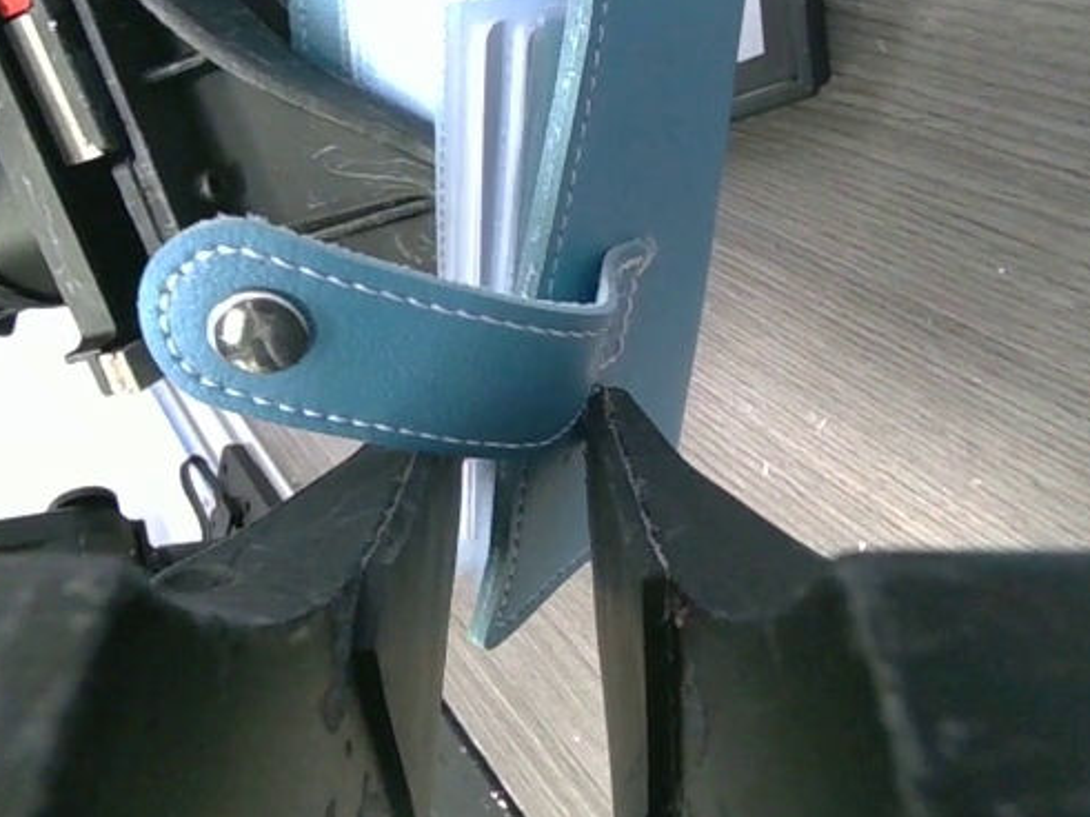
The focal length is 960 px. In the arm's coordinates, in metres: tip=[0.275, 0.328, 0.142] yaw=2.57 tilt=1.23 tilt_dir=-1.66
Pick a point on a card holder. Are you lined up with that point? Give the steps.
Card holder: at (311, 336)
Going straight down, the gripper lands at: (954, 404)
Gap right in the picture ~ 0.027 m, after correcting for the viewing angle (in raw pixels, the point is left of the landing spot)
Gap up in the picture ~ 0.008 m
Picture right, in the arm's axes = (cos(yaw), sin(yaw)) = (cos(2.57), sin(2.57)) = (-0.841, 0.541)
Picture up, in the arm's axes = (-sin(yaw), cos(yaw)) = (-0.541, -0.841)
Move = gap right * picture right + gap up * picture up = 0.027 * (-0.841, 0.541) + 0.008 * (-0.541, -0.841) = (-0.027, 0.008) m
Goal = tip + move = (0.275, 0.328) + (-0.027, 0.008) = (0.248, 0.336) m
Length of the move = sqrt((-0.027)**2 + 0.008**2) = 0.028 m
Lined up (within 0.02 m)? 0.028 >= 0.02, so no
